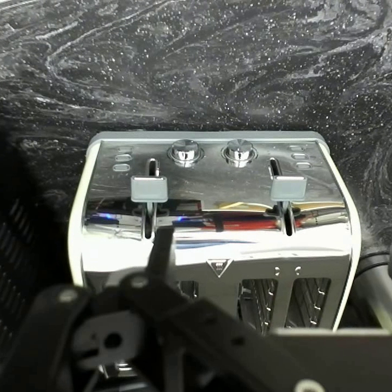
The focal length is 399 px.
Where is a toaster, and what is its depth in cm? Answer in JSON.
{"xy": [217, 247], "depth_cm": 33.3}
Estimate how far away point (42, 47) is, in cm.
39.3
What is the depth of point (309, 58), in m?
0.416
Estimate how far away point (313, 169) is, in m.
0.396
